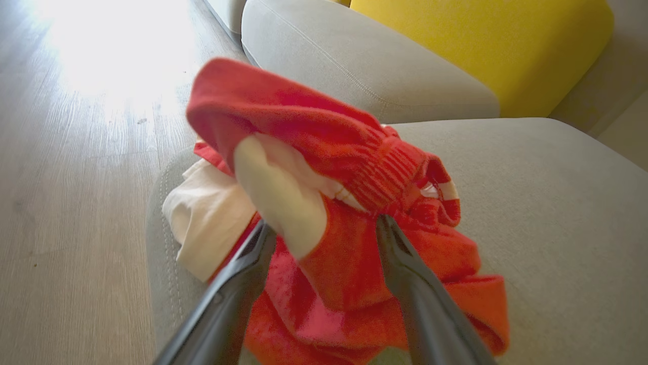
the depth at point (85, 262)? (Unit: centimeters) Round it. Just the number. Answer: 50
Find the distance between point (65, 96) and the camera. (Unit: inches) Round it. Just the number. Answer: 35
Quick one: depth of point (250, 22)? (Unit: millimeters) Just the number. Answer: 1165
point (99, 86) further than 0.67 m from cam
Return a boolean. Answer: true
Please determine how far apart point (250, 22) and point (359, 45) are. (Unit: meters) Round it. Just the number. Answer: 0.72
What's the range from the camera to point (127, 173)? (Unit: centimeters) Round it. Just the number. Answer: 69
